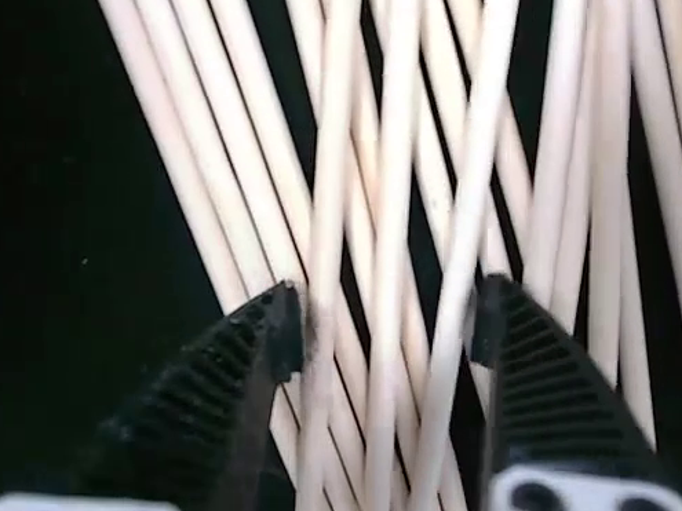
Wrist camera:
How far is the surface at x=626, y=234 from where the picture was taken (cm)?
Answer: About 12.7 centimeters.
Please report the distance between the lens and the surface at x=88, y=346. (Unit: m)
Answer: I'd say 0.129 meters.
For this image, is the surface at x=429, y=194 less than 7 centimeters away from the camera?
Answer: no
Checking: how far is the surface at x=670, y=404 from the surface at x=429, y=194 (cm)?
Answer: They're about 7.5 centimeters apart.
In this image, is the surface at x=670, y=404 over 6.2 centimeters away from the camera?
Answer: yes
